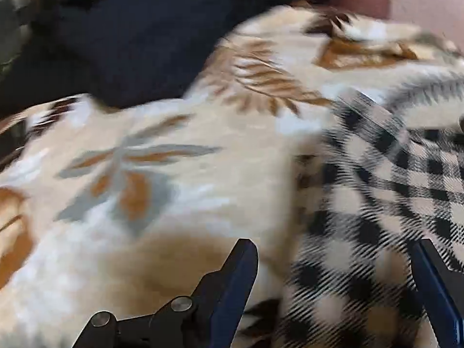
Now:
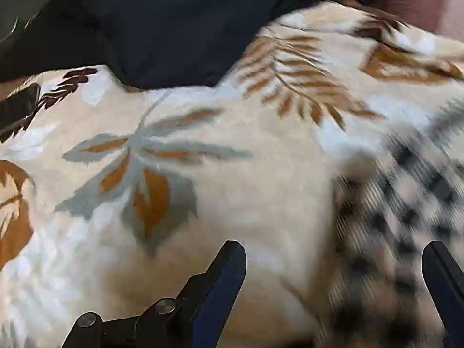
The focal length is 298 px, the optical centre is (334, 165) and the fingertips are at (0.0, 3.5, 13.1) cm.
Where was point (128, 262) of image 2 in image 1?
[119, 249]
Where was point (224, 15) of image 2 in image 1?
[184, 32]
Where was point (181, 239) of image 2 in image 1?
[162, 224]
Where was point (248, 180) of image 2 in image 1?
[216, 169]
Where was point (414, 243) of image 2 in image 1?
[369, 202]
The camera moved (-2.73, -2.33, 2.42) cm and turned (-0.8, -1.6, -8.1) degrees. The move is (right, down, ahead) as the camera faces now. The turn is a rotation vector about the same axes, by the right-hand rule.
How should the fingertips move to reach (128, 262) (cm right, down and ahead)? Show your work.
Match in image 1: (119, 249)
Lens distortion: too large to triangulate
Depth ≈ 13.9 cm
Right of the camera ≈ -12.2 cm
Down from the camera ≈ 5.7 cm
From the fingertips = (right, down, depth) - fingertips = (-12.2, 5.7, 13.9) - (0.0, 3.5, 13.1) = (-12.2, 2.2, 0.8) cm
Between the fingers? no
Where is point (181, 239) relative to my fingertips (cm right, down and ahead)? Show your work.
Match in image 1: (162, 224)
Lens distortion: too large to triangulate
Depth ≈ 16.0 cm
Right of the camera ≈ -9.3 cm
Down from the camera ≈ 4.5 cm
From the fingertips = (right, down, depth) - fingertips = (-9.3, 4.5, 16.0) - (0.0, 3.5, 13.1) = (-9.3, 1.0, 2.9) cm
Between the fingers? no
